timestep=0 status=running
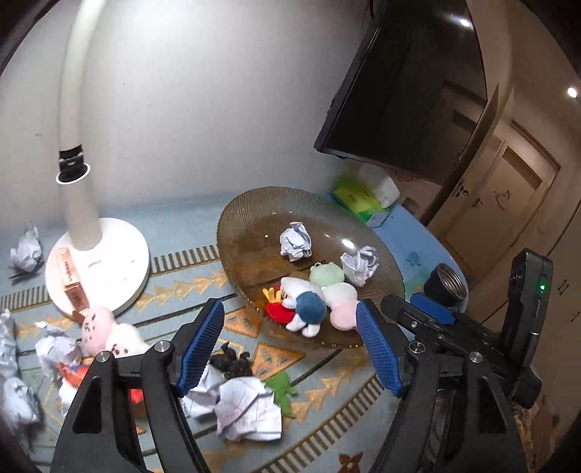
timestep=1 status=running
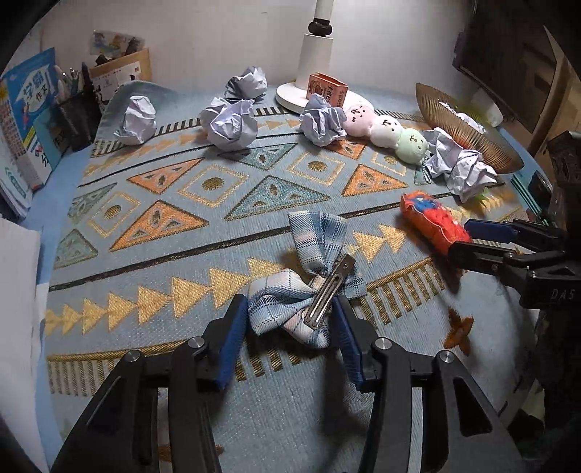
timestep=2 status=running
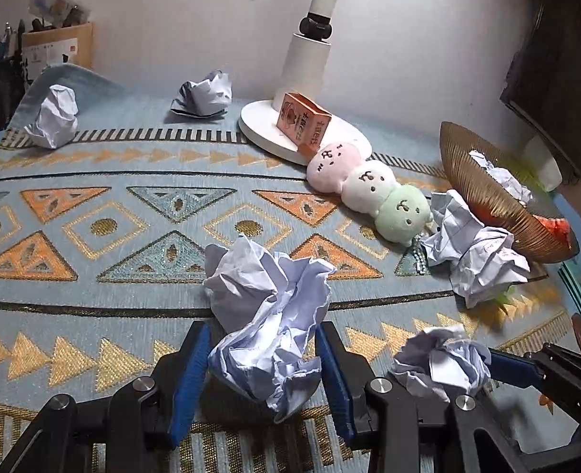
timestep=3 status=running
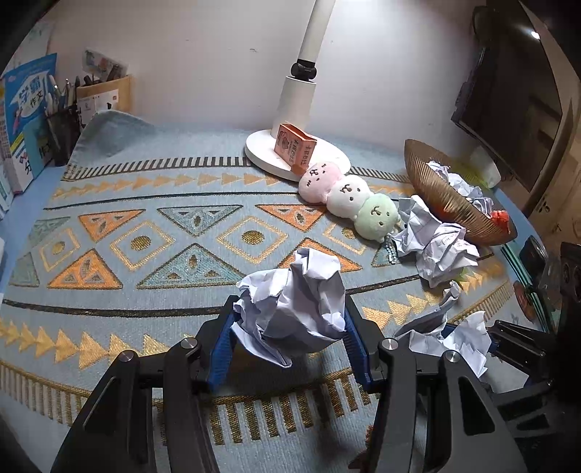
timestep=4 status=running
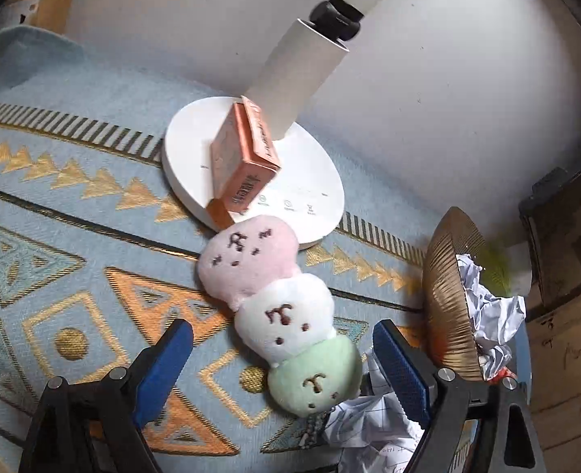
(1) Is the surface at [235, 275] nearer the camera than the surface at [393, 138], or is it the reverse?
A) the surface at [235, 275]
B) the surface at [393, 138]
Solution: A
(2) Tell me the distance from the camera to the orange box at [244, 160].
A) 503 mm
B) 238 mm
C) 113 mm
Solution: C
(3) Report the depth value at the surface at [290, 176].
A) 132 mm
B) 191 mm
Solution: B
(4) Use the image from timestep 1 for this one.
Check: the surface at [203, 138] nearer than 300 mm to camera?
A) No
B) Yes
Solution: B
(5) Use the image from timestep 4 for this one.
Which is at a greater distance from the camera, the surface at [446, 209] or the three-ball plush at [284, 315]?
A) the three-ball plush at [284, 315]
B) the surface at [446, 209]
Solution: B
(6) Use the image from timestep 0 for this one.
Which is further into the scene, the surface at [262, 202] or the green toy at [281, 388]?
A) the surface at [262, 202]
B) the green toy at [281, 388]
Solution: A
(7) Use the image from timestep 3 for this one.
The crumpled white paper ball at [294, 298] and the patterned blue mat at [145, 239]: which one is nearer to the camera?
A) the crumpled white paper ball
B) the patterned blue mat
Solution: A
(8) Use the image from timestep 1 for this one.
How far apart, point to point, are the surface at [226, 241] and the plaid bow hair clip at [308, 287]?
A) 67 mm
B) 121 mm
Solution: A
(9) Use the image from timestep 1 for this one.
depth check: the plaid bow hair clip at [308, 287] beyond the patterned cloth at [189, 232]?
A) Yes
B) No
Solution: B
